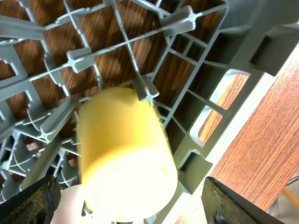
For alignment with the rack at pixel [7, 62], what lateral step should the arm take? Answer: left 11.7cm
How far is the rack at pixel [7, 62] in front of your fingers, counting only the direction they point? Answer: ~12.0cm
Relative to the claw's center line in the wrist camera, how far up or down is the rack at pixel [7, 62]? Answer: up 3.4cm
